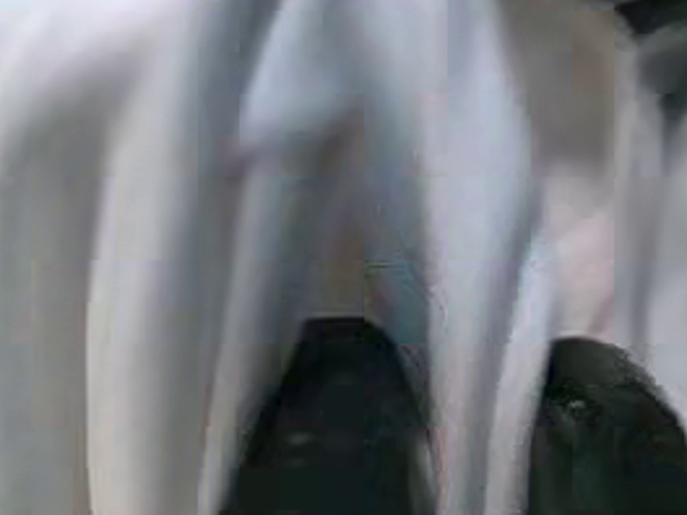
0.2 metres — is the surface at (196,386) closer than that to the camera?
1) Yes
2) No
1)

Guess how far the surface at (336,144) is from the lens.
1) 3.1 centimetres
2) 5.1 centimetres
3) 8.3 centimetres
3)

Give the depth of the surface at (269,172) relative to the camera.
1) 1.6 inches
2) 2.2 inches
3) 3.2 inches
3)

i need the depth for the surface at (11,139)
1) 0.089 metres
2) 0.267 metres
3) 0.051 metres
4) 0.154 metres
1)

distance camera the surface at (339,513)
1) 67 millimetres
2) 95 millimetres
1)

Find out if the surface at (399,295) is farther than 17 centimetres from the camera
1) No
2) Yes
1)

